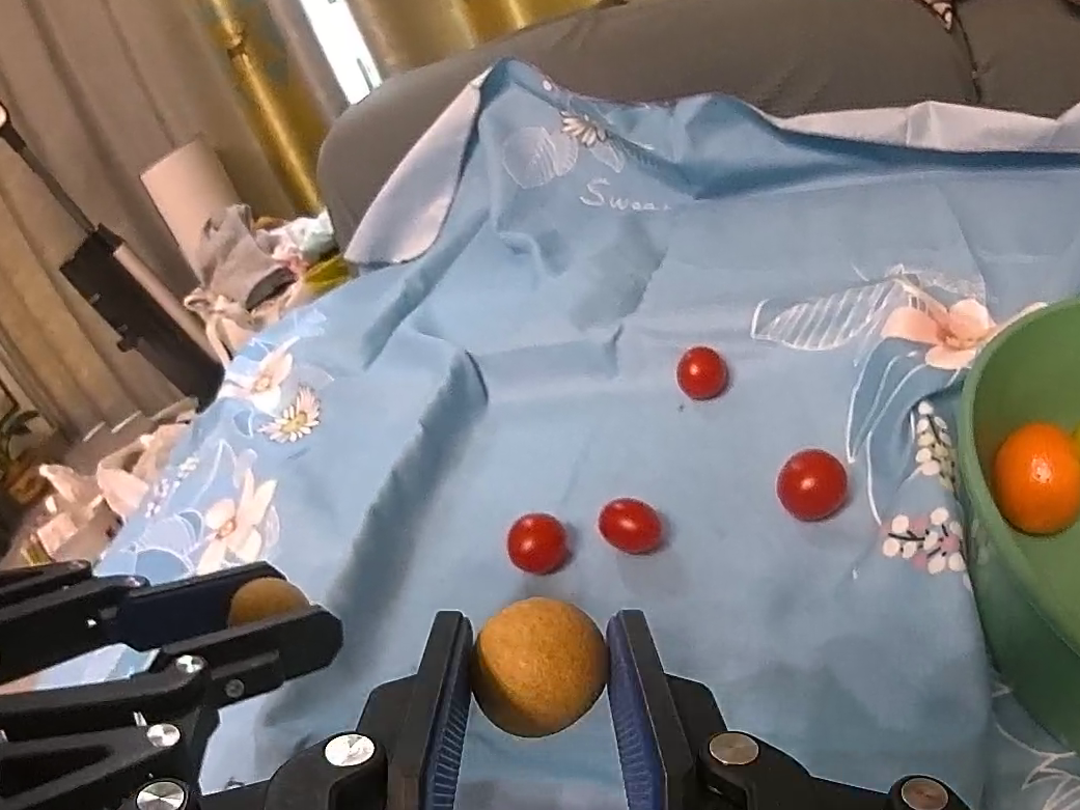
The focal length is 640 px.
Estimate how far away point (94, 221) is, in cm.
128.2
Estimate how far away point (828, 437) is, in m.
0.30
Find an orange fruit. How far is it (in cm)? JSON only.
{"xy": [1036, 480], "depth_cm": 19.6}
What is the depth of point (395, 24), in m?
0.90
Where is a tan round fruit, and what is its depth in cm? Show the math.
Location: (541, 653)
Opposite edges: (478, 700), (600, 630)
Size in the image = sqrt((600 - 478)^2 + (700 - 630)^2) = 141 px
Real size: about 2.5 cm
Distance = focal length * real size / size in the image = 640 * 2.5 / 141 = 11.3 cm
